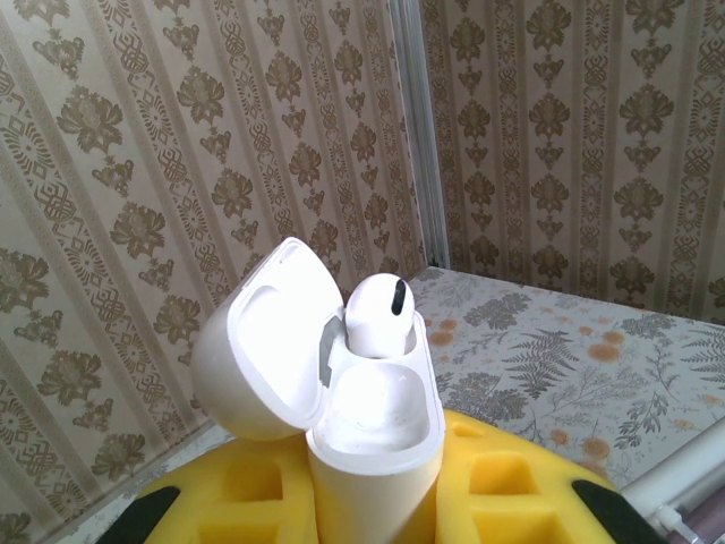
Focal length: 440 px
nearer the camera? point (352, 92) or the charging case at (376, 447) The charging case at (376, 447)
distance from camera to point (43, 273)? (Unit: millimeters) Roughly 496 millimeters
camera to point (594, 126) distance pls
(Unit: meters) Roughly 0.687 meters
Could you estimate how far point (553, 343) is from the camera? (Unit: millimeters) Roughly 661 millimeters
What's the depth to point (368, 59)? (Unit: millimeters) Roughly 786 millimeters
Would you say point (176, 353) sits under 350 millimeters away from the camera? No
